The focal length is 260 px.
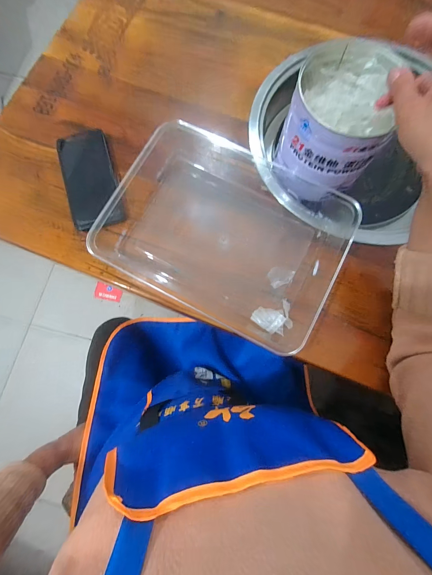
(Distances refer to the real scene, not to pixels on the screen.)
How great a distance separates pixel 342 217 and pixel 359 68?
0.19 metres

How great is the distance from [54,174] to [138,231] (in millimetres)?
180

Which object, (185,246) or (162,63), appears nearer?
(185,246)

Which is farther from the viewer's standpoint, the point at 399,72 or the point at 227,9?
the point at 227,9

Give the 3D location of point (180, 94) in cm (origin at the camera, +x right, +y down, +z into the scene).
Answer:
(-6.3, -34.1, 46.5)

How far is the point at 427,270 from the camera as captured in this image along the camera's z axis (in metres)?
0.28

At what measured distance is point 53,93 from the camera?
46.9cm

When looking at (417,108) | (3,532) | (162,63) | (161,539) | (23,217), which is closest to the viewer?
(161,539)

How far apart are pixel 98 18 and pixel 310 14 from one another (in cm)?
40.8

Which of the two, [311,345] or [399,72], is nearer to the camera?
[399,72]

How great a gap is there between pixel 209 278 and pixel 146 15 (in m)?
0.54

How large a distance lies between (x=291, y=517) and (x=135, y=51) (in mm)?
699

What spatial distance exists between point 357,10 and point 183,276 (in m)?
0.60

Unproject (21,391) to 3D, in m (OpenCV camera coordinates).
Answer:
(-0.860, 0.461, 1.165)

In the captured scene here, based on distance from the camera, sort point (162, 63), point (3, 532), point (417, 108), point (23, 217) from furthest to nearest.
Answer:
point (162, 63) → point (23, 217) → point (3, 532) → point (417, 108)

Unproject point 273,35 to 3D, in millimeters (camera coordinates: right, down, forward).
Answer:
(108, -470, 489)

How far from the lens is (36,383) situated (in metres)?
1.21

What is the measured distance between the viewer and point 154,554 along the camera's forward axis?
170 millimetres

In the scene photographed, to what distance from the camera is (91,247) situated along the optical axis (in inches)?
13.93

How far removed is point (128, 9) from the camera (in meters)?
0.51

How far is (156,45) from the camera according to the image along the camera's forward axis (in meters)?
0.49

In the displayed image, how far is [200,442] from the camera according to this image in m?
0.25

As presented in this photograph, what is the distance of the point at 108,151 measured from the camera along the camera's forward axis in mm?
431
